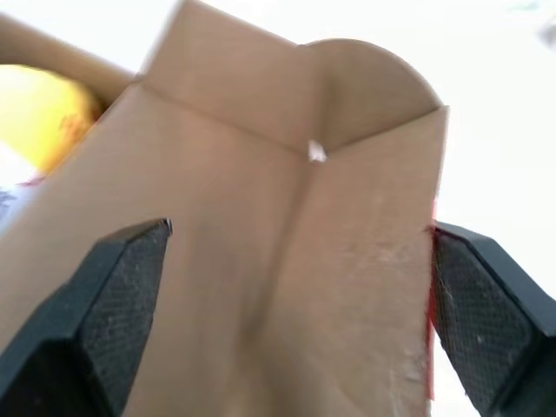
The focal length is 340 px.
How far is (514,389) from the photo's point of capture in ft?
0.201

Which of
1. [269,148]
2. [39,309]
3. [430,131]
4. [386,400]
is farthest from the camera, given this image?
[269,148]

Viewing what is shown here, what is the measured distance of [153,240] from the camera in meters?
0.089

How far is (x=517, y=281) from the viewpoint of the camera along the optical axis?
0.064 meters

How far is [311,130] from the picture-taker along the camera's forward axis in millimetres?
189

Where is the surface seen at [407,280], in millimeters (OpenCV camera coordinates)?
(35, 19, 90)

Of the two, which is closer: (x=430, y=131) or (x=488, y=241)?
(x=488, y=241)

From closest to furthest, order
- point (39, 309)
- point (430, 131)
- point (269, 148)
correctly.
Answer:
point (39, 309) → point (430, 131) → point (269, 148)

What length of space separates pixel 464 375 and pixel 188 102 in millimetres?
161

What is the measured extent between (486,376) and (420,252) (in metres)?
0.032

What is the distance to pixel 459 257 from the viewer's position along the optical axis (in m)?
0.077

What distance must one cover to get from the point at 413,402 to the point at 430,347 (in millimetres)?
13

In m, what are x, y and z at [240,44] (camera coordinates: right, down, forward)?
(-0.015, -0.073, 0.155)

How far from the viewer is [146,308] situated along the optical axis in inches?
3.19

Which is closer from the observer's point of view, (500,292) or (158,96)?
(500,292)

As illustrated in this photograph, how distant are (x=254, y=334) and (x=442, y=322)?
0.068m

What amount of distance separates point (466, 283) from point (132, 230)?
0.078 meters

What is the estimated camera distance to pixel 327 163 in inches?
7.33

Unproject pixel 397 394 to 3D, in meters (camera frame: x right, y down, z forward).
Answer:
(0.028, 0.043, 0.078)

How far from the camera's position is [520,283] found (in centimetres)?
6.3

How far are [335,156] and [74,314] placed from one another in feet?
0.491

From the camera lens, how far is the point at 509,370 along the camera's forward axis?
0.202 ft

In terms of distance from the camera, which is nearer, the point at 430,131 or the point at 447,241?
the point at 447,241
